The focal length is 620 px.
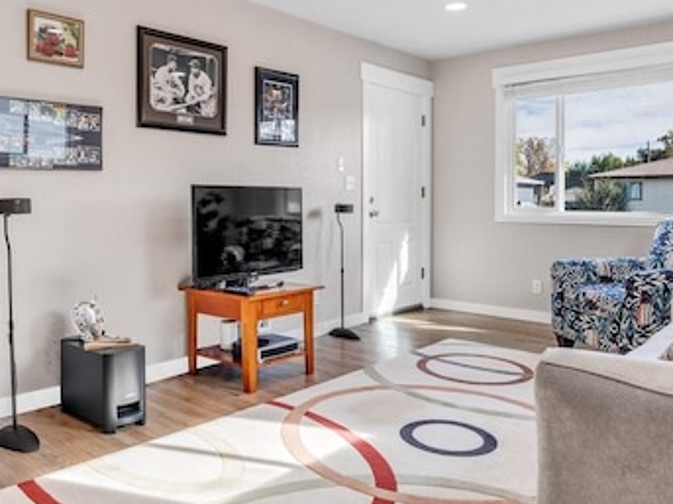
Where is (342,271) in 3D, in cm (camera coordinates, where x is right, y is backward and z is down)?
(3, -512, 15)

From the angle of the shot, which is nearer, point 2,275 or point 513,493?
point 513,493

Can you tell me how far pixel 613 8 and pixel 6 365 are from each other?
15.6ft

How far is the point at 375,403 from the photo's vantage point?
3.41m

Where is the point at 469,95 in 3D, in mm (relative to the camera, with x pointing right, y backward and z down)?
(1266, -6153, -1538)

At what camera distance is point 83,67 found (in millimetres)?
3218

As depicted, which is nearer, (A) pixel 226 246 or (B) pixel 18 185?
(B) pixel 18 185

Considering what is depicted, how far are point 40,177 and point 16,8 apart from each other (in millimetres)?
873

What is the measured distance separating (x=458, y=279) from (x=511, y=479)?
12.8 ft

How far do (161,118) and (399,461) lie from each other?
2.36 metres

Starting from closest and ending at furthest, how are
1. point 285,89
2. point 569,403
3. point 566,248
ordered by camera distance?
point 569,403
point 285,89
point 566,248

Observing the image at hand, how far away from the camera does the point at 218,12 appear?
13.2 ft

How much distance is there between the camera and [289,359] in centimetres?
418

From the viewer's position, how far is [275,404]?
332 cm

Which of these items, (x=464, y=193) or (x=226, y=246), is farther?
(x=464, y=193)

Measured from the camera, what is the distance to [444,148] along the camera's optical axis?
250 inches

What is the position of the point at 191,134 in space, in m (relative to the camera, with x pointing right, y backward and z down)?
(-0.95, -3.89, -0.77)

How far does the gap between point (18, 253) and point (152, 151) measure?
103cm

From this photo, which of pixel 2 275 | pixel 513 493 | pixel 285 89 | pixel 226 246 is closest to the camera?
pixel 513 493

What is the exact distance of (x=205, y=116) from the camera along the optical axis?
12.9ft

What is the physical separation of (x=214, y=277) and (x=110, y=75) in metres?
1.33

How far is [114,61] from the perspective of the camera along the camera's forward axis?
3.38 m

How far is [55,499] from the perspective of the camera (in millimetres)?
2186
